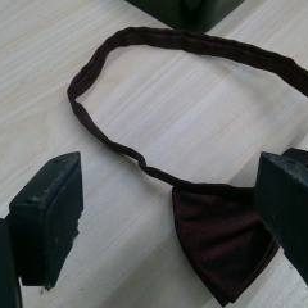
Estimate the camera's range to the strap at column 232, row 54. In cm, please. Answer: 19.0 cm
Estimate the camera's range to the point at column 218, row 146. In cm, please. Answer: 16.7 cm
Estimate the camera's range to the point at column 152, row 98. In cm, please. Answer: 18.2 cm
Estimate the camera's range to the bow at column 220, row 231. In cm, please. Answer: 13.6 cm
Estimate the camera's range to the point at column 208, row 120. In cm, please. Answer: 17.5 cm
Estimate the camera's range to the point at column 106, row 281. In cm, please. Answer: 13.3 cm
